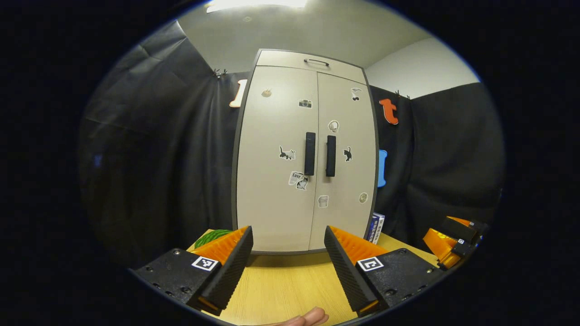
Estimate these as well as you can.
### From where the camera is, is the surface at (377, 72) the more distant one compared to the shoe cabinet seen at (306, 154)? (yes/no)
yes

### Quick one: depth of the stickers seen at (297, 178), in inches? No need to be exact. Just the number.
16

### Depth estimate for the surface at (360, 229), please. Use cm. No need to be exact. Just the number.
43

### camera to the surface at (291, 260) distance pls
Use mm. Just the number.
482

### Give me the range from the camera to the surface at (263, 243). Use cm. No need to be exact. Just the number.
38

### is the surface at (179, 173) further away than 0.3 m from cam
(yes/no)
yes

